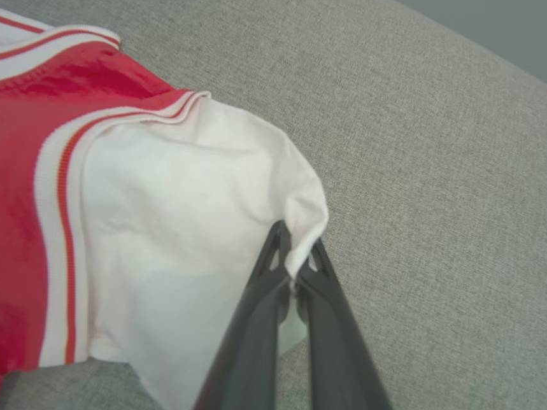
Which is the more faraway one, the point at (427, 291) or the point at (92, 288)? The point at (427, 291)
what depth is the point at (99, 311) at 5.1 inches
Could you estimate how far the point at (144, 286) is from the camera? 4.9 inches
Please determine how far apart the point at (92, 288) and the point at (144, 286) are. 1.0 inches
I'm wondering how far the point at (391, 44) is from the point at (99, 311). 9.1 inches
